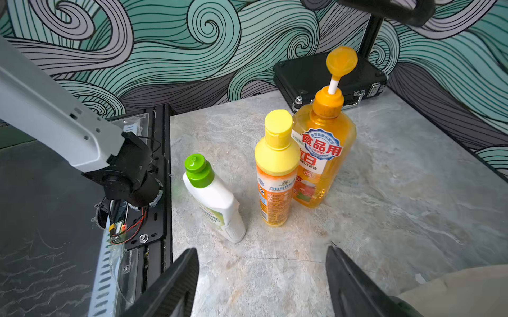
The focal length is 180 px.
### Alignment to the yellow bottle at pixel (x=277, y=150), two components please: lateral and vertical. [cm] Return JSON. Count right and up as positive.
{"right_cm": 1.8, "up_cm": 1.1}

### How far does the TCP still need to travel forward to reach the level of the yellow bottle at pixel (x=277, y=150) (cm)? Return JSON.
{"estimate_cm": 10.6}

